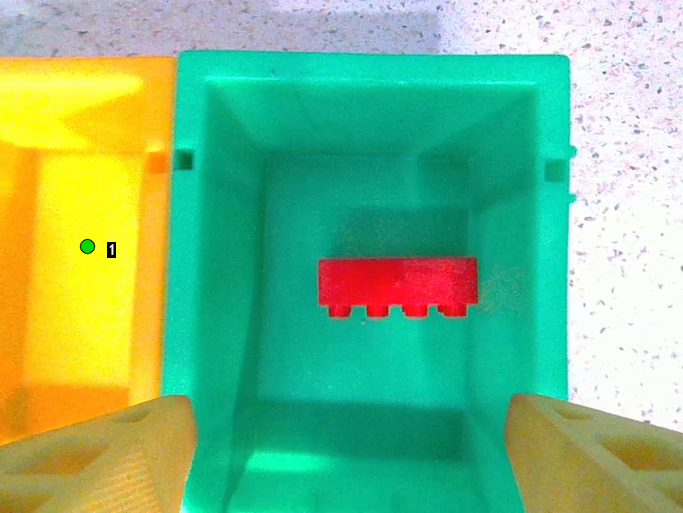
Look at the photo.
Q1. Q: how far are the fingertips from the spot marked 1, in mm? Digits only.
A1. 180

